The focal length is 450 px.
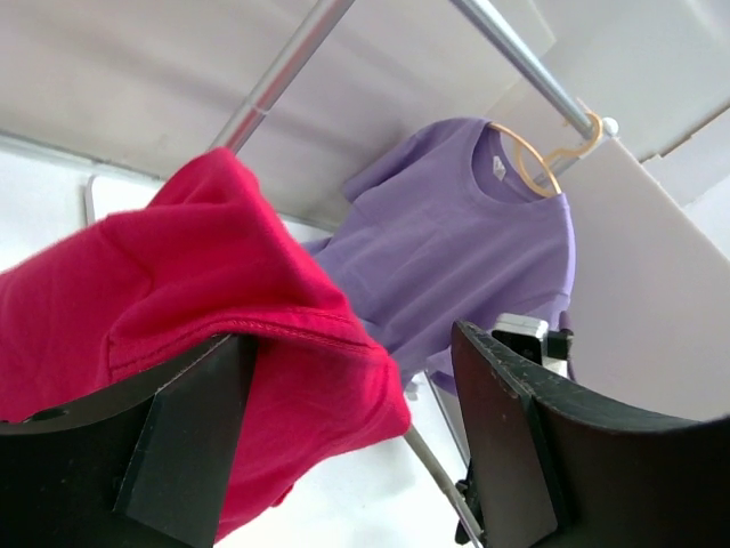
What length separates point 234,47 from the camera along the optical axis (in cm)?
59.0

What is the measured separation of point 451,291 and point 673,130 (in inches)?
42.86

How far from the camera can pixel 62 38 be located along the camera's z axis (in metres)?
0.51

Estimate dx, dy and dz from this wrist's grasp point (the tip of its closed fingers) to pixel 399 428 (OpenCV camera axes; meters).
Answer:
(0.018, 0.041, 0.023)

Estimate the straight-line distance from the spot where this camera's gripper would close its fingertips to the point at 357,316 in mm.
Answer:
625

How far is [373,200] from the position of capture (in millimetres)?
821

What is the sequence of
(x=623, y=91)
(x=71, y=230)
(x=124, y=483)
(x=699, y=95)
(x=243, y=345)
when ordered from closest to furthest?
(x=124, y=483) < (x=243, y=345) < (x=71, y=230) < (x=623, y=91) < (x=699, y=95)

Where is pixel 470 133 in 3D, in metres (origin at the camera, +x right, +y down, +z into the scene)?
(0.168, -0.242, 0.730)

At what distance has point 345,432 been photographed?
0.15 metres

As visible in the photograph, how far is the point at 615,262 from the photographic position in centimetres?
74.1

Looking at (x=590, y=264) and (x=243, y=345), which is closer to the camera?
(x=243, y=345)

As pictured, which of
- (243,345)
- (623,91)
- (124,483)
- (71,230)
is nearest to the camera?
(124,483)

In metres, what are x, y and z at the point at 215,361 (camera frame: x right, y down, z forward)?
(-0.038, 0.020, 0.111)

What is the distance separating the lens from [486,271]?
65.4 cm

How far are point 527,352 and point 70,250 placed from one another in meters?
0.32

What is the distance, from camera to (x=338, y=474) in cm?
61.6

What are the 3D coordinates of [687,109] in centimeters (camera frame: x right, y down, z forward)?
(88.1, -47.3, 121.9)

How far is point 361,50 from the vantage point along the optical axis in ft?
2.19

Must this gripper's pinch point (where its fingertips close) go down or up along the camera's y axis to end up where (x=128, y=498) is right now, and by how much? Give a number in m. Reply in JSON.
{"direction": "down", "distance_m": 0.019}

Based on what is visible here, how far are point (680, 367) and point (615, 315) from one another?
116 mm

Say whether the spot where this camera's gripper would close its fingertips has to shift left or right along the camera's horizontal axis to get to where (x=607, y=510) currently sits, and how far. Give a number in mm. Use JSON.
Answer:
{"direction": "right", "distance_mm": 37}

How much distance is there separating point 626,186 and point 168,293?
795 millimetres

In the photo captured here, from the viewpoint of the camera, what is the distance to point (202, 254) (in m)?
0.15

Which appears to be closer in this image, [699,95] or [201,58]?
[201,58]

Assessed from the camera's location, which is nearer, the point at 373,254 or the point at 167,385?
the point at 167,385

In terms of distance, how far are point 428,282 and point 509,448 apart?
633mm

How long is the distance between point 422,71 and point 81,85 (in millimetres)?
503
